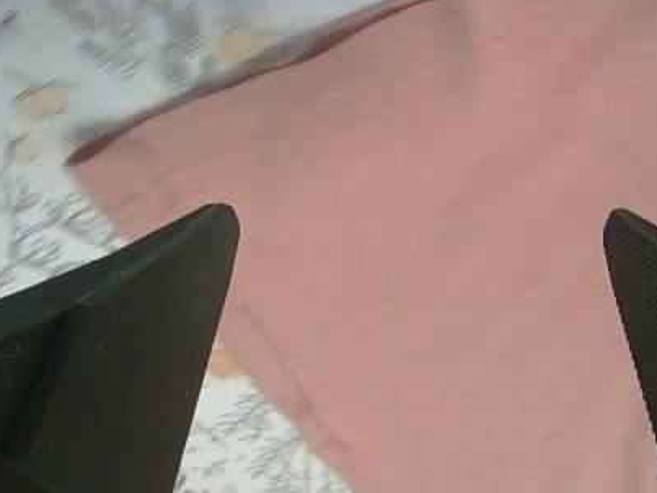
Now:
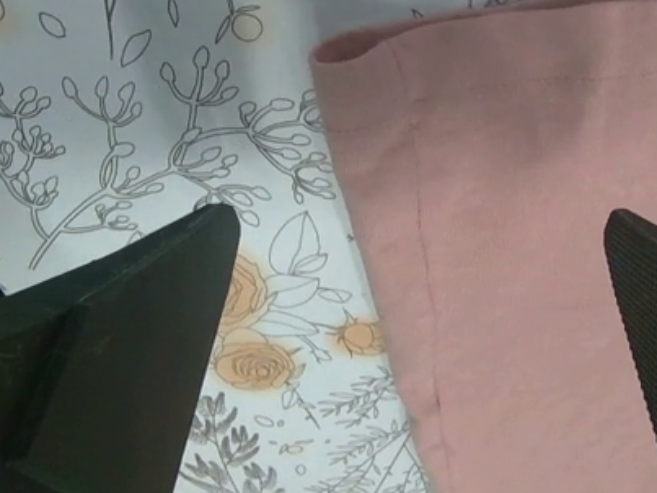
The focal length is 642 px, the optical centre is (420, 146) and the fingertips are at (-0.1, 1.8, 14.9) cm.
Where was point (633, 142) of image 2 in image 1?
[351, 163]
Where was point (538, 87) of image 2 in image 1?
[248, 143]
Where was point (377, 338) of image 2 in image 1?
[233, 361]
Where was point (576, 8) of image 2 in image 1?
[248, 82]
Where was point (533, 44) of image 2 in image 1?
[230, 114]
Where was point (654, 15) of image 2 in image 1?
[313, 71]
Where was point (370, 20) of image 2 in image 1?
[109, 126]
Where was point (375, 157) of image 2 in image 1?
[152, 220]
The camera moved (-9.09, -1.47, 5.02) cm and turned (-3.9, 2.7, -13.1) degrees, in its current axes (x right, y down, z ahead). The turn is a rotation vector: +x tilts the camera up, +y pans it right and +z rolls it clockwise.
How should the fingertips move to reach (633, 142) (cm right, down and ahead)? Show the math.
Same point in image 1: (351, 163)
Lens distortion: small
Corrected for the turn = (351, 163) rotated by (3.9, -2.7, 13.1) degrees = (323, 100)
Disparity in x = 323 - 633 = -310 px
Pixels from centre = 323 - 420 = -97 px
Depth = (focal length × move right - pixels from centre × move ahead) / disparity = (642 × (-9.09) - (-97) × 5.02) / (-310) = (-5835.78 - (-486.94)) / (-310) = -5348.84 / (-310) = 17.3 cm
Right of the camera = (x - centre x) × depth / focal length = (633 - 420) × 17.3 / 642 = 5.7 cm
Down from the camera = (y - centre y) × depth / focal length = (142 - 146) × 17.3 / 642 = -0.1 cm
From the fingertips = (right, down, depth) - fingertips = (5.7, -0.1, 17.3) - (-0.1, 1.8, 14.9) = (5.8, -1.9, 2.4) cm
Between the fingers? no
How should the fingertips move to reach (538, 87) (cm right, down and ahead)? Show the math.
Same point in image 1: (248, 143)
Lens distortion: small
Corrected for the turn = (248, 143) rotated by (3.9, -2.7, 13.1) degrees = (225, 56)
Disparity in x = 225 - 538 = -313 px
Pixels from centre = 225 - 420 = -195 px
Depth = (focal length × move right - pixels from centre × move ahead) / disparity = (642 × (-9.09) - (-195) × 5.02) / (-313) = (-5835.78 - (-978.9)) / (-313) = -4856.88 / (-313) = 15.5 cm
Right of the camera = (x - centre x) × depth / focal length = (538 - 420) × 15.5 / 642 = 2.8 cm
Down from the camera = (y - centre y) × depth / focal length = (87 - 146) × 15.5 / 642 = -1.4 cm
From the fingertips = (right, down, depth) - fingertips = (2.8, -1.4, 15.5) - (-0.1, 1.8, 14.9) = (2.9, -3.2, 0.6) cm
Between the fingers? no
